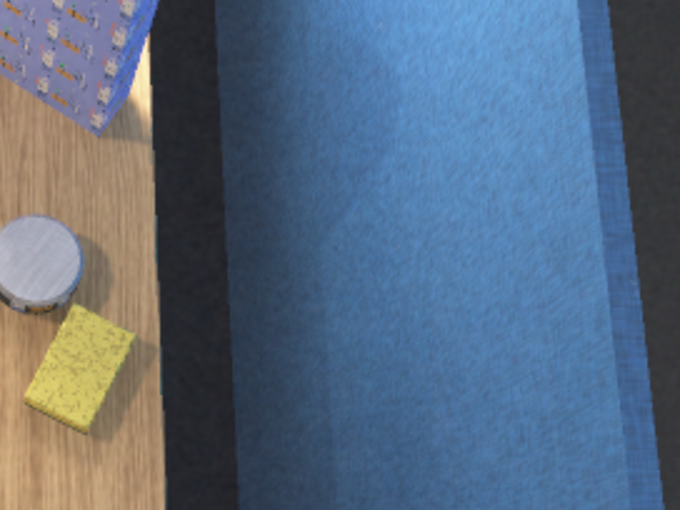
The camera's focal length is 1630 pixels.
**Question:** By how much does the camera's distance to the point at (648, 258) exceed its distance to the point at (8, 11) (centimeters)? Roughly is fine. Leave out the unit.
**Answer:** 105

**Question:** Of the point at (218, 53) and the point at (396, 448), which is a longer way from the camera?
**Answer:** point at (218, 53)

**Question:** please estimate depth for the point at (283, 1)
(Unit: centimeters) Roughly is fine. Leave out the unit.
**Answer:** 192

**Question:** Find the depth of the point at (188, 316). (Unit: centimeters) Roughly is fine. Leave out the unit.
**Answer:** 222

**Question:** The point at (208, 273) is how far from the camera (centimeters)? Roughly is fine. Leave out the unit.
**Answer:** 224

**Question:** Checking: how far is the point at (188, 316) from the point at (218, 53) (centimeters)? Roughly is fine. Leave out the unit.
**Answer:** 39

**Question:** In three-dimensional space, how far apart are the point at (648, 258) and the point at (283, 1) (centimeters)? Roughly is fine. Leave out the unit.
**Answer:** 76

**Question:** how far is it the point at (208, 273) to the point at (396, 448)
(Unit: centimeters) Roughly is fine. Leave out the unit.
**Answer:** 83

